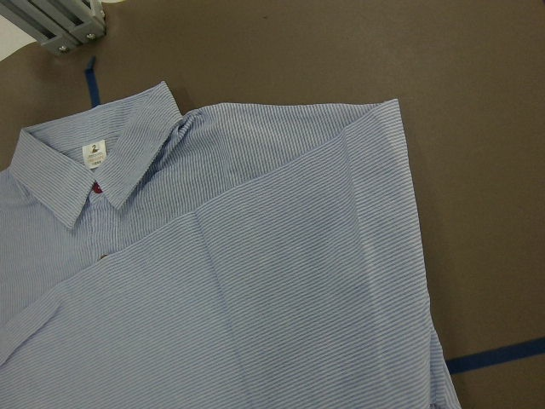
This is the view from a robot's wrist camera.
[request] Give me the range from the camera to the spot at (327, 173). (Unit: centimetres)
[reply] 31.7 centimetres
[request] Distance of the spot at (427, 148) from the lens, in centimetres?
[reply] 30.4 centimetres
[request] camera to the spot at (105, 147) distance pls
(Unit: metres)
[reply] 0.375 metres
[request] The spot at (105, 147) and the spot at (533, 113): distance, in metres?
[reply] 0.363 metres
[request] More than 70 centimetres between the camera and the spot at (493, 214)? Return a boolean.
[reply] False
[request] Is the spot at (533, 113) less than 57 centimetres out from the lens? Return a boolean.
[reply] True
